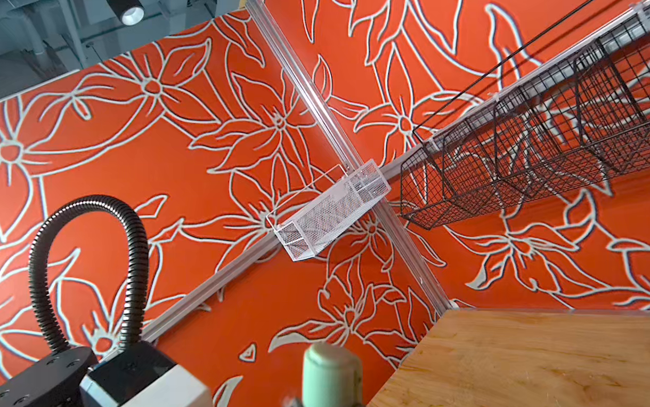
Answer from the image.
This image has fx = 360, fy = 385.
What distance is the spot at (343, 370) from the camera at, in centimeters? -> 8.4
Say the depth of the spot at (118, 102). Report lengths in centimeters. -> 78.1
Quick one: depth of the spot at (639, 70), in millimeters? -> 437
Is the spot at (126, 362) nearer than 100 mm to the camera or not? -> No
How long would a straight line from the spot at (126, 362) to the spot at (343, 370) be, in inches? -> 4.6
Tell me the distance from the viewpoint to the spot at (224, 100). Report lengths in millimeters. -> 882
